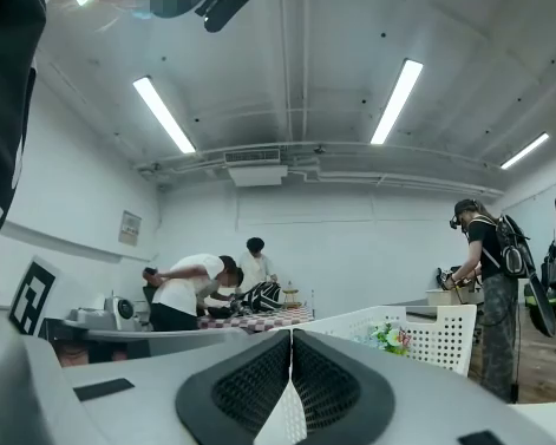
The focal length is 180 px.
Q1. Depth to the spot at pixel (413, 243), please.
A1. 284 centimetres

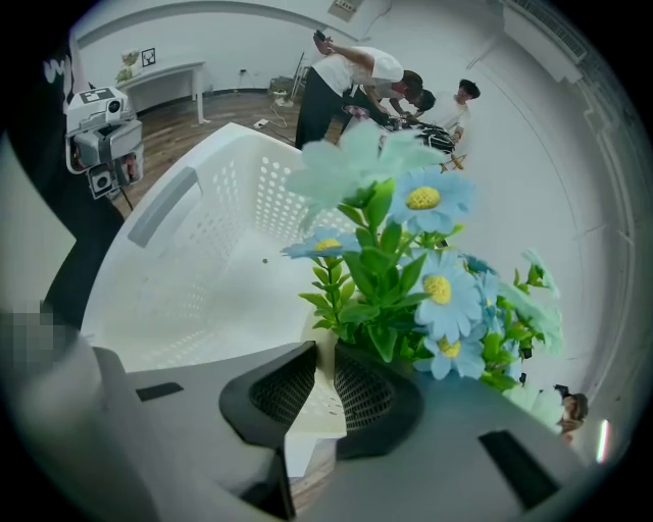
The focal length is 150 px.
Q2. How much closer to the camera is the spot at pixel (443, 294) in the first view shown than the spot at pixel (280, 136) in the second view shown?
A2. 52 centimetres

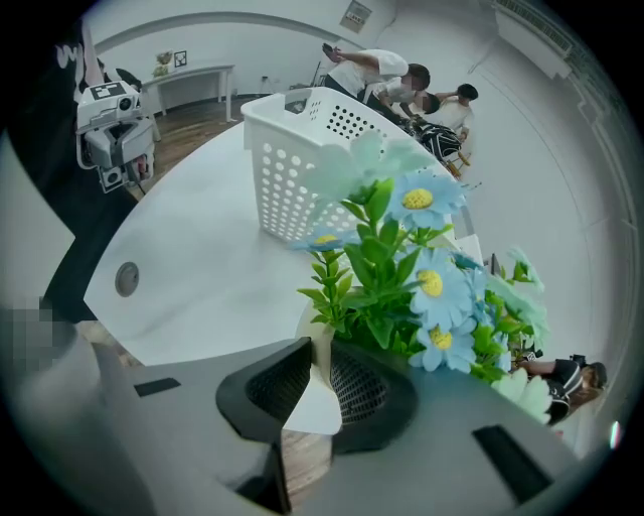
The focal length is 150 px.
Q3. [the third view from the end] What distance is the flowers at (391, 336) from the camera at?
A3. 32 centimetres

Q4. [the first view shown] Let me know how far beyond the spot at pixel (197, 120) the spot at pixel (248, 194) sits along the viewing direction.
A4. 87 centimetres

